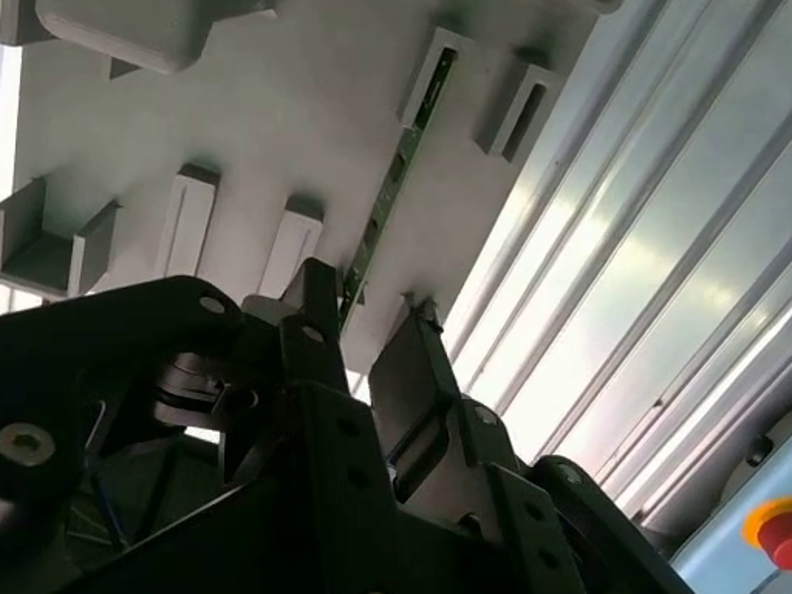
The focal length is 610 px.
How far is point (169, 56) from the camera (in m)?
0.12
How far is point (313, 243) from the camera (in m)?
0.27
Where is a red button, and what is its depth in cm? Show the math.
Pixel: (789, 537)
Opposite edges: (788, 512), (788, 570)
Span in the image = 570 - 512 = 58 px
Real span ~ 2.9 cm
Distance = focal length * real span / span in the image = 610 * 2.9 / 58 = 30.5 cm
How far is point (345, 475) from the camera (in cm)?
8.0
